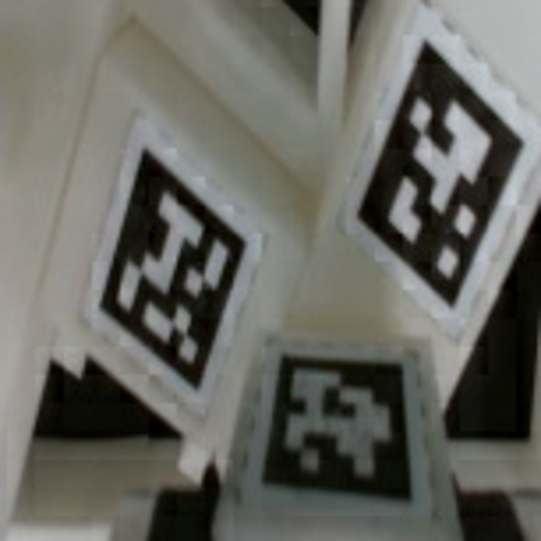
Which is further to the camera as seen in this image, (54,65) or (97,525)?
(97,525)

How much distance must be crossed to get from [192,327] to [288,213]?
22 mm

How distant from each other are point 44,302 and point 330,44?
0.205 feet

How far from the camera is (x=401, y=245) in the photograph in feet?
0.35

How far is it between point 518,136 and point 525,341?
0.12 m

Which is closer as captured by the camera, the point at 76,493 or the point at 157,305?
the point at 157,305

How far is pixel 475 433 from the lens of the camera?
214 millimetres

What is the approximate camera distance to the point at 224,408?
11.2 cm

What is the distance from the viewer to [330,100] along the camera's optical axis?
4.29 inches

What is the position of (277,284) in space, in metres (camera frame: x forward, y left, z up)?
(0.106, -0.001, -0.002)

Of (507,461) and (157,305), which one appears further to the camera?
(507,461)

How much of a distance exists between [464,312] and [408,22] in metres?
0.03

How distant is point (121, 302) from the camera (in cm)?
10.9

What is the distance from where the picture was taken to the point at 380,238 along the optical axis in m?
0.11

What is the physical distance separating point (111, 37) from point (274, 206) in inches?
1.33

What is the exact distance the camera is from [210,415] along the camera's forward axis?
11.2 centimetres

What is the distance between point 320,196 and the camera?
0.362ft

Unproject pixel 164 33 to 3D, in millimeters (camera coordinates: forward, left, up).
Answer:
(108, 20, 26)

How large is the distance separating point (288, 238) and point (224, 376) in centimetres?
2.1

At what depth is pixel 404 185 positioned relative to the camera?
0.338ft

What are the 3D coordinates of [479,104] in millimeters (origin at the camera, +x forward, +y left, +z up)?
(99, -38, 17)
